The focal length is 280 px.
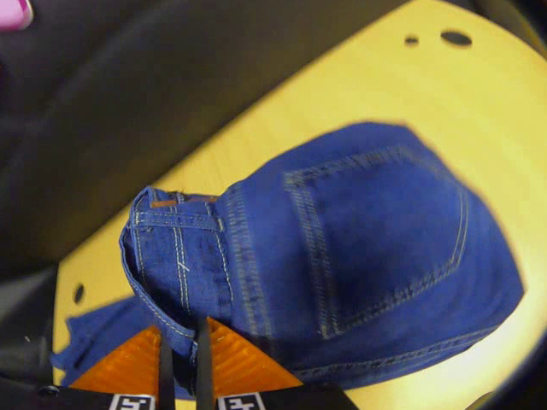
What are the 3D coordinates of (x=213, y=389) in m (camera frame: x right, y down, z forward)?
(-0.013, 0.068, 0.069)

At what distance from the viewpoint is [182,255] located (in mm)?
143

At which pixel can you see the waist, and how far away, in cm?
[174,246], 14.5 cm

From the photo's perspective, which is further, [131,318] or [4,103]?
[131,318]

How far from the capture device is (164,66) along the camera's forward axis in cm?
28.6

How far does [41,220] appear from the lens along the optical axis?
0.38 meters

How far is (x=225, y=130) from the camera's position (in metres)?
0.43

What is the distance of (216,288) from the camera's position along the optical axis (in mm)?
134

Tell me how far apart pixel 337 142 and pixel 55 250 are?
65.2 centimetres

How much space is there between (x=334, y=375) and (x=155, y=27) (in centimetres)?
38.7

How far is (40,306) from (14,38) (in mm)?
791

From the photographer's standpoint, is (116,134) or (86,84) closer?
(86,84)

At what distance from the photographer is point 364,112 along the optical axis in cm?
31.0

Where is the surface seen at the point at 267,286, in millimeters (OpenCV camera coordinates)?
(-1, 43, 123)

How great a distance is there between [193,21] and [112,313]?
1.640 ft

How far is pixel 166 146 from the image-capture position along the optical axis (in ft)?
1.28

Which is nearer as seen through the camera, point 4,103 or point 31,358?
point 4,103

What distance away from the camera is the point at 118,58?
0.804ft
